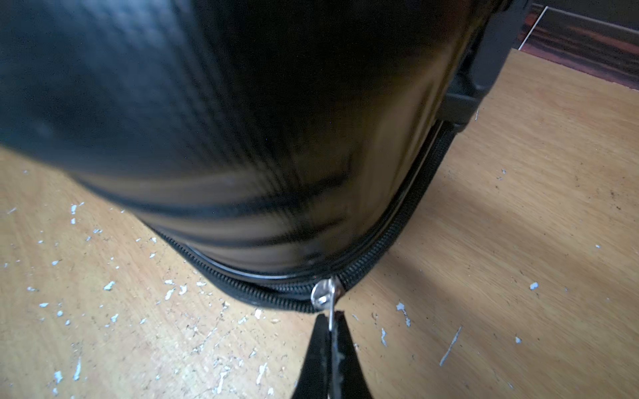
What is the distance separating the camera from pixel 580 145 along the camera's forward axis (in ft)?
0.81

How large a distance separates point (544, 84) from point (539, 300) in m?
0.28

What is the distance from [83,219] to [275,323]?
22.6 cm

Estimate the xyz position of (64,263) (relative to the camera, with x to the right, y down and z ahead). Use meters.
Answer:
(-0.240, 0.057, 0.209)

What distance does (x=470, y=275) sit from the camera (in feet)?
0.62

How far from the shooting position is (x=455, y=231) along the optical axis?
0.682 ft

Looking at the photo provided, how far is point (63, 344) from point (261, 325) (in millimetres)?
159

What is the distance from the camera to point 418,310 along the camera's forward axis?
0.588 ft

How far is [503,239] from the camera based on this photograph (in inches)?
7.98

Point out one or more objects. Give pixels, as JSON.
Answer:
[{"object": "zippers", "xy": [277, 306]}]

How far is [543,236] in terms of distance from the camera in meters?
0.20

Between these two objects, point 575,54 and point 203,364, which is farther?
point 575,54

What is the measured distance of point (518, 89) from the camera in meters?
0.29

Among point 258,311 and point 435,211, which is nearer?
point 258,311

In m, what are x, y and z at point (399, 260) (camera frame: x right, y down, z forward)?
(0.070, 0.051, 0.197)

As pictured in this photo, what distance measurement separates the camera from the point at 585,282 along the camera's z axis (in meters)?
0.18

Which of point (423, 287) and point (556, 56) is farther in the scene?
point (556, 56)

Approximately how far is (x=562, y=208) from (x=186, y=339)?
354mm
